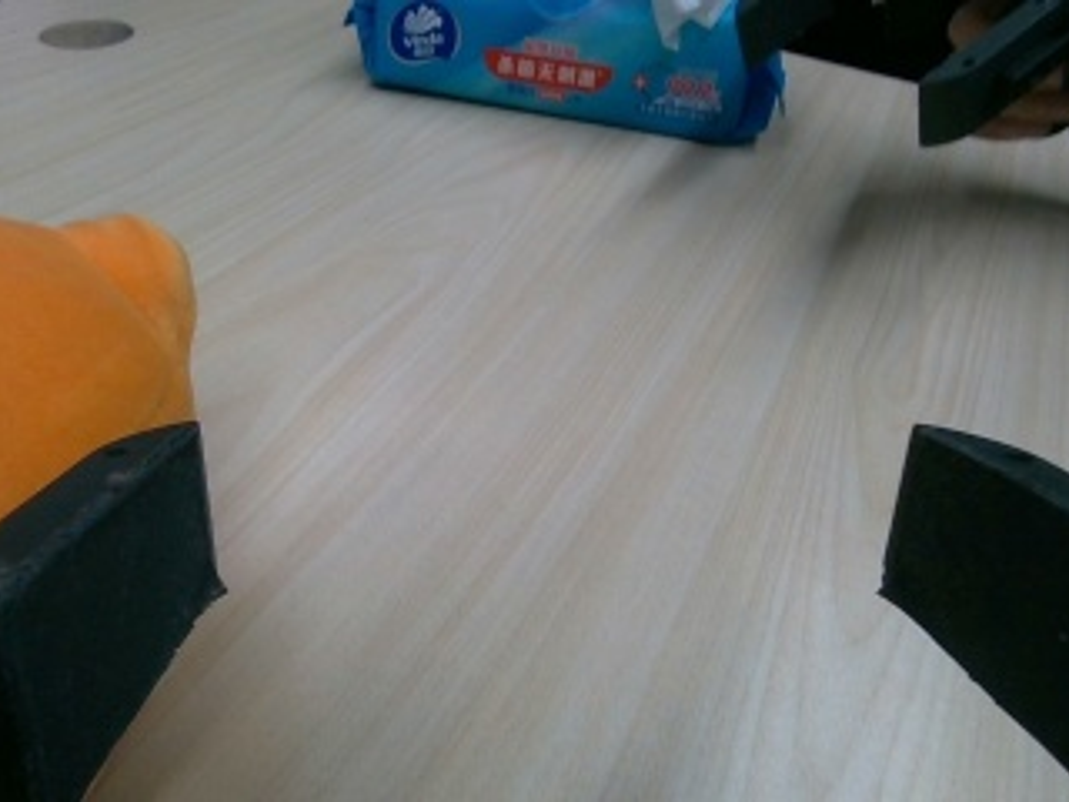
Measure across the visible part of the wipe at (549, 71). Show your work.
Physical span: about 19.7 cm
Edge pixels: (369, 71), (780, 71)
Apparent span = 780 - 369 = 411 px
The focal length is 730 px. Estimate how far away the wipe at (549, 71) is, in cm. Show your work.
Distance = focal length * physical span / apparent span = 730 * 19.7 / 411 = 35.0 cm
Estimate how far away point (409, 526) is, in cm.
18.4
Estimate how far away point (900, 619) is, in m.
0.173
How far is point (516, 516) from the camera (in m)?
0.188
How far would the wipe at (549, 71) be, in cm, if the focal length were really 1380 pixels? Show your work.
Distance = focal length * physical span / apparent span = 1380 * 19.7 / 411 = 66.1 cm
